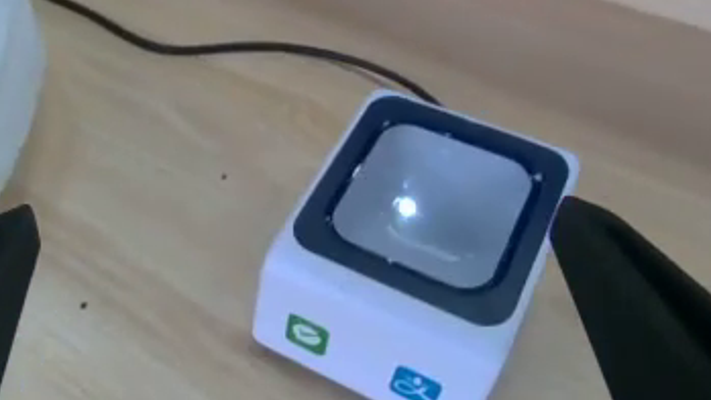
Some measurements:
For this image, determine the depth of the spot at pixel (143, 29). Answer in centimeters. Number only.
Answer:
45.5
Where along the depth axis is the spot at pixel (697, 64), counting from the camera? Answer in centimeters. Number only.
Answer:
50.5
Who's farther from the camera here, the spot at pixel (638, 23) or the spot at pixel (292, 272)?
Answer:
spot at pixel (638, 23)
I want the one farther from the camera, the spot at pixel (693, 133) or the spot at pixel (212, 339).
Answer:
spot at pixel (693, 133)
What distance separates the spot at pixel (333, 29) from the camera? Answer in centimeters. Number only.
Answer:
48.4
How far are the spot at pixel (212, 339) and the spot at pixel (693, 133) from each other? Answer in centimeters. Number only.
Answer:
33.3
In the actual world, the spot at pixel (333, 29) is how far from the spot at pixel (697, 64)? Answer in centimeters. Number only.
Answer:
24.8
